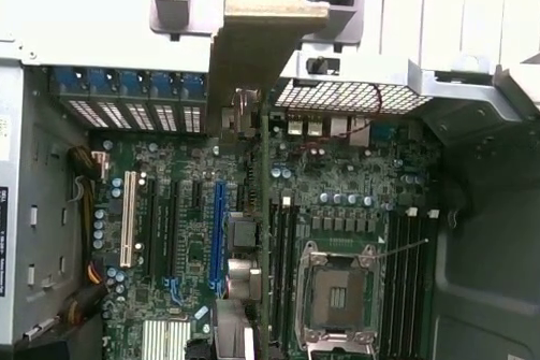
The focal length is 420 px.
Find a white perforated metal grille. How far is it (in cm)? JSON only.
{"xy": [319, 99], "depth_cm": 33.0}
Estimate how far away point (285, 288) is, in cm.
39.5
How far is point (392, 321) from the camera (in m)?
0.397
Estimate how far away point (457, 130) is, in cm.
31.6
